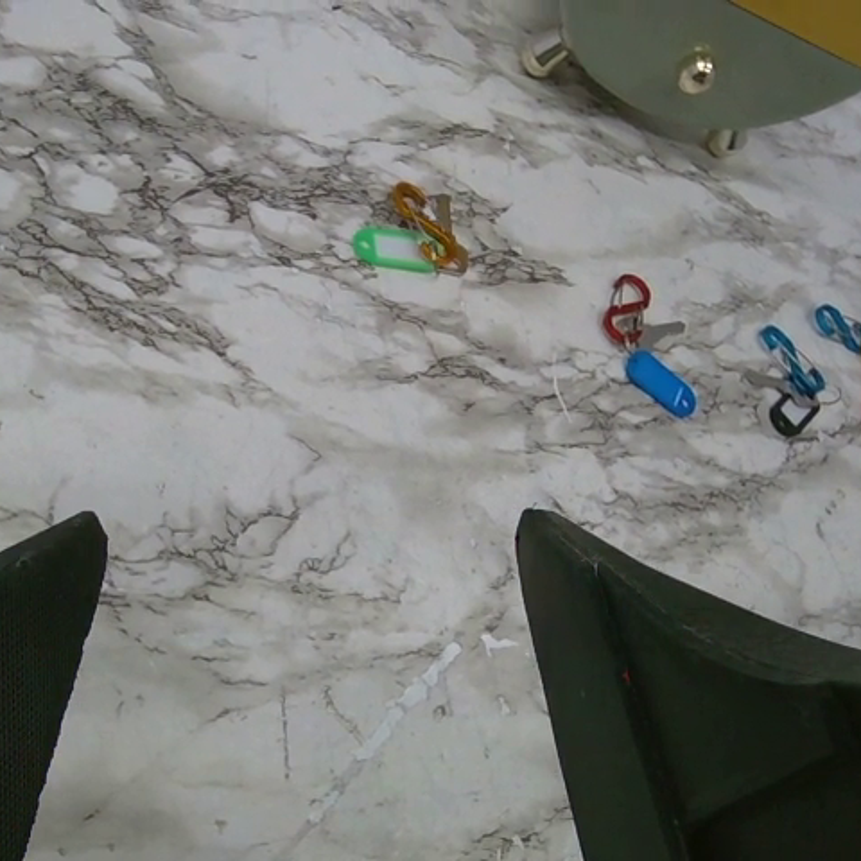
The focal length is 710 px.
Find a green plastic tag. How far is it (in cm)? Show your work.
Pixel: (381, 246)
Edges: (352, 242), (419, 252)
Size in the image = √((419 - 352)² + (252 - 242)²) = 68 px
Actual size ≈ 3.6 cm
Distance = focal length · actual size / size in the image = 710 · 3.6 / 68 = 37.6 cm
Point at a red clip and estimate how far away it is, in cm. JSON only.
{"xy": [619, 309], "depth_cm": 39.8}
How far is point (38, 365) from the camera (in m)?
0.276
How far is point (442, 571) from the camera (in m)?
0.306
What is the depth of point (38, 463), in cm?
26.3
